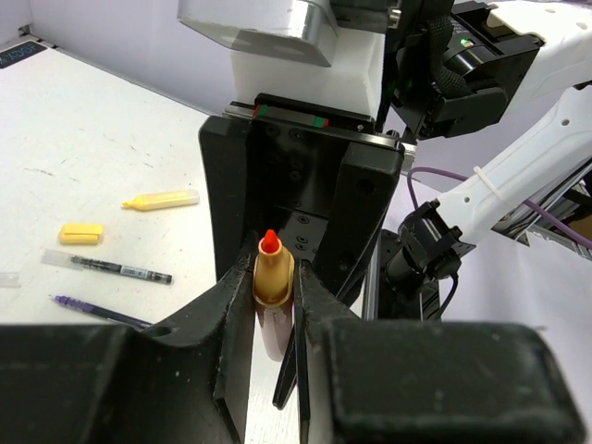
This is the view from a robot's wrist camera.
Camera-to-spot at pixel [414, 186] range? I need it in cm. 75.8
Camera-to-spot at pixel [172, 80] range? I need it in cm. 71.7
Camera-to-spot at pixel [119, 152] range? I need it in cm. 54.9
Camera-to-spot at pixel [138, 67] range? I need it in cm. 71.6
Camera-to-spot at pixel [30, 141] range? I need it in cm. 50.6
Camera-to-spot at pixel [95, 329] range? I need it in cm. 3.4
What's the distance to the spot at pixel [104, 234] from the camera position? I need it in cm. 44.9
